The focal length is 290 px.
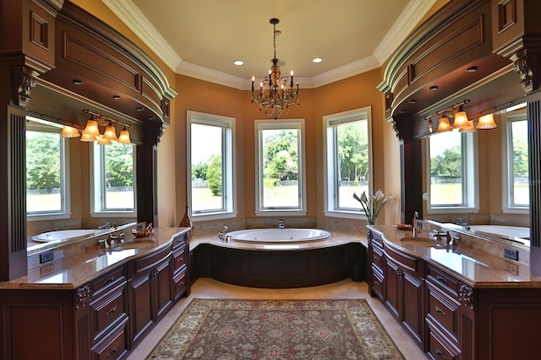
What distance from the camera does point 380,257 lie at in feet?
11.4

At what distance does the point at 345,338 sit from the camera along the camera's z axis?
2.75 meters

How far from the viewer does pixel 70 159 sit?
8.87 ft

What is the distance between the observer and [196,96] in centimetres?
489

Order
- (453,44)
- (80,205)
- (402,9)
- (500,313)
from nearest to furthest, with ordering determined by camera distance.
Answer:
(500,313) < (453,44) < (80,205) < (402,9)

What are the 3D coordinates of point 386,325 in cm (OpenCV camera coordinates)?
(118, 148, 297)

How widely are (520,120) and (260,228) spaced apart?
397cm

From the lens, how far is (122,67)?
8.57 feet

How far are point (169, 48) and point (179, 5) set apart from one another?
1.09 m

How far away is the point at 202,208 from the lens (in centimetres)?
504

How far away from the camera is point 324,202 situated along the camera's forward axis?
5.24m

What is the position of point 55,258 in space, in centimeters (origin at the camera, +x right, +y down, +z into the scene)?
(-172, 63, 233)

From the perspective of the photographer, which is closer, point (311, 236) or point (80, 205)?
point (80, 205)

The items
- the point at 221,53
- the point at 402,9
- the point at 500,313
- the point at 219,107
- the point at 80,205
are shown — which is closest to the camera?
the point at 500,313

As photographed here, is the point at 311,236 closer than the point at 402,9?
No

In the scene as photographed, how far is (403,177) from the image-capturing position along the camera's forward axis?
3.73 metres

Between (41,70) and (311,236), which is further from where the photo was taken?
(311,236)

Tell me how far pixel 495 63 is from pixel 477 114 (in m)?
0.65

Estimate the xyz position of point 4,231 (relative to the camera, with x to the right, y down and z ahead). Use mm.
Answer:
(-1674, 326, 1834)

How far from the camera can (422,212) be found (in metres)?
3.58

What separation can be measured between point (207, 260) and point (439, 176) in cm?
339

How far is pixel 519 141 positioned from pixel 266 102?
7.79ft

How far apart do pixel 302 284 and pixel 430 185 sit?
2095 mm
